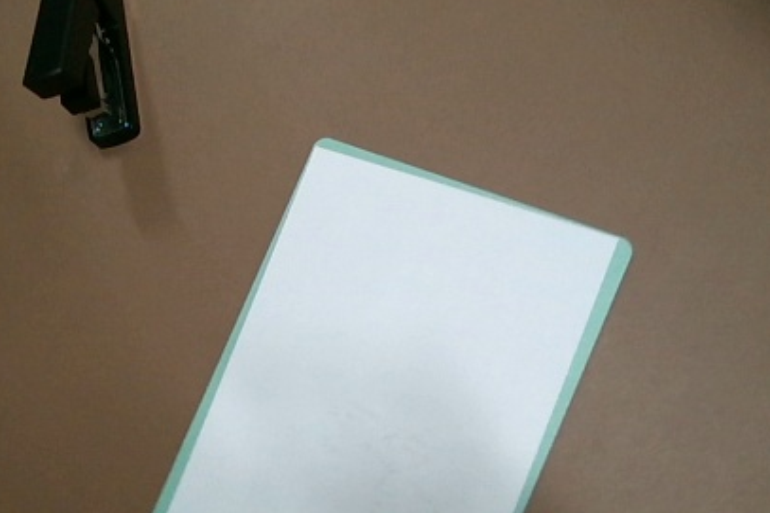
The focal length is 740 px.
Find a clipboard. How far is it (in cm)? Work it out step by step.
Location: (377, 419)
Edge pixels: (226, 346), (535, 479)
Apparent size = √((535 - 226)² + (479 - 346)²) = 336 px
Physical size ≈ 22.0 cm
Distance from the camera = focal length · physical size / apparent size = 740 · 22.0 / 336 = 48.5 cm
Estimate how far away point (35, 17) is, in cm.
59.2
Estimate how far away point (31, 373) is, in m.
0.542
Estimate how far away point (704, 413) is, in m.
0.423
